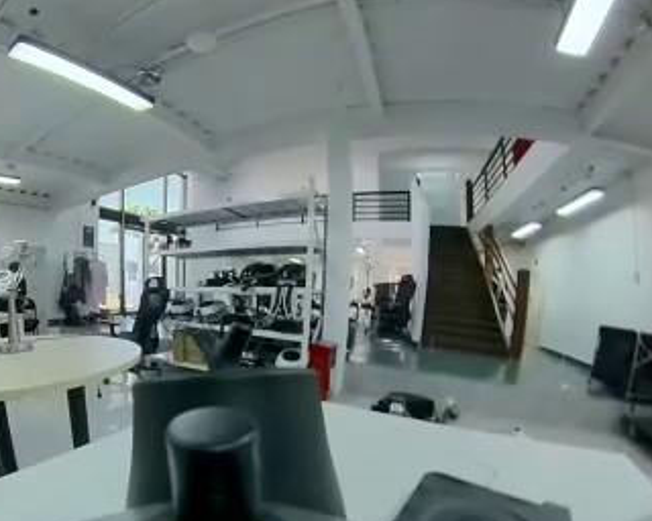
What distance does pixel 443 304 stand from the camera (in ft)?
17.626

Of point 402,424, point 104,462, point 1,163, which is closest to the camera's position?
point 104,462

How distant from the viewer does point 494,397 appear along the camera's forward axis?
3143mm

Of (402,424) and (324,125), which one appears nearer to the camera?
(402,424)

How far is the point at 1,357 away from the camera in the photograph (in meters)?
0.618

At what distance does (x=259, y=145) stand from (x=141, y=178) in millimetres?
1803

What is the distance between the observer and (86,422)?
2.728ft

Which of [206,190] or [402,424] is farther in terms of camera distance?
[206,190]

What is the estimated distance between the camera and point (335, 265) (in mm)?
3272

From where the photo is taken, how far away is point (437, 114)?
10.294 feet

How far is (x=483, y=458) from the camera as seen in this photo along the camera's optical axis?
15.97 inches

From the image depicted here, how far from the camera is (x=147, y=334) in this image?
2546 millimetres

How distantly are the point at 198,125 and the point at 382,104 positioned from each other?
1916 mm

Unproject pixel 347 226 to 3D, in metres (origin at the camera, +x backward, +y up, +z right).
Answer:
(-3.297, 0.335, 0.215)

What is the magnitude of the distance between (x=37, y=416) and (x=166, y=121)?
307.9 centimetres

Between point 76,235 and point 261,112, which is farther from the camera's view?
point 76,235

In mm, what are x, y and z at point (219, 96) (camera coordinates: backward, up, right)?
(-2900, 1655, -917)

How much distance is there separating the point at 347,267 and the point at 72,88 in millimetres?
3111

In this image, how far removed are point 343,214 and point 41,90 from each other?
3089 millimetres

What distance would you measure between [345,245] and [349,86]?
4.919 feet

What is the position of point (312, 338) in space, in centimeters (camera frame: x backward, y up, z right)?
(-299.2, -75.0, -10.6)

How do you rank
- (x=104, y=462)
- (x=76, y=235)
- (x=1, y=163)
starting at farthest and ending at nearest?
(x=76, y=235), (x=1, y=163), (x=104, y=462)

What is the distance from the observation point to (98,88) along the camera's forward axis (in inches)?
72.33
